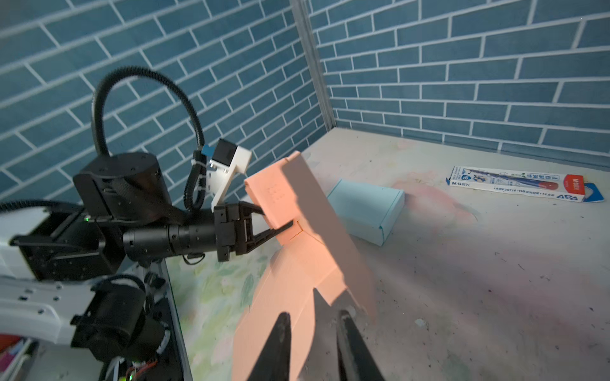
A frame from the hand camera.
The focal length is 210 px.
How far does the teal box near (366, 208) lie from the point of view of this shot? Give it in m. Roughly 0.436 m
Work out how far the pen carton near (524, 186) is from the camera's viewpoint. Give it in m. Roughly 0.383 m
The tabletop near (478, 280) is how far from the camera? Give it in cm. Roughly 31.9 cm
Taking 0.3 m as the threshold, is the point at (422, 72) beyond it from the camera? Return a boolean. True
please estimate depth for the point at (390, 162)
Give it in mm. Roughly 583 mm
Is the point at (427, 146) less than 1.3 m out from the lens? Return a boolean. True
